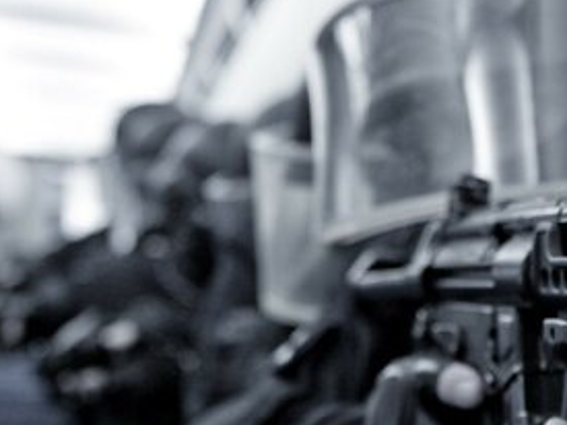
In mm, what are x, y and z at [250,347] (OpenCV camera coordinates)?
(-70, 295, 1817)

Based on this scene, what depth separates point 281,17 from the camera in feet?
8.60

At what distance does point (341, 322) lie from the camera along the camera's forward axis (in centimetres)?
111

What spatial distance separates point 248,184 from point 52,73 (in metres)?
2.90

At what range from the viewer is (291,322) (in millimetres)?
1661

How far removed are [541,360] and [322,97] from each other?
59 centimetres

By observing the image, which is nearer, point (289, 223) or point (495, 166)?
point (495, 166)

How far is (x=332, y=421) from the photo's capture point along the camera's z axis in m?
0.97

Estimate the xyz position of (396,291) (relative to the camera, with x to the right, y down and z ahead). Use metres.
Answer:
(0.11, 0.08, 0.82)

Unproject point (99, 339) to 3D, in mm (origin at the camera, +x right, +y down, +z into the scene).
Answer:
(-525, 372, 2495)

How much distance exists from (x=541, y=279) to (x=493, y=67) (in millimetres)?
389

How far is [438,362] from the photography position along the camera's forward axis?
0.72 metres

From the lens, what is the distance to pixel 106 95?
5256 millimetres

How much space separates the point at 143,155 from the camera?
11.4 feet

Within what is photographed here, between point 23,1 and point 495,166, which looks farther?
point 23,1

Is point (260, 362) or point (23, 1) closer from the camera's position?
point (260, 362)

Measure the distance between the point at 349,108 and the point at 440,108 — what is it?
0.16m

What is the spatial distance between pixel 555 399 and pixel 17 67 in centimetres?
430

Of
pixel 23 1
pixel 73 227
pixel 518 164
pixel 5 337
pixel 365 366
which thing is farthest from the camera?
pixel 73 227

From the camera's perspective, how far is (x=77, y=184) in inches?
346

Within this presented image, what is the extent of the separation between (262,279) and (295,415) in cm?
51

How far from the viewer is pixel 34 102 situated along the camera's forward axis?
5.56 metres

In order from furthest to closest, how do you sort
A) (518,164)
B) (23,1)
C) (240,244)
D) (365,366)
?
1. (23,1)
2. (240,244)
3. (365,366)
4. (518,164)
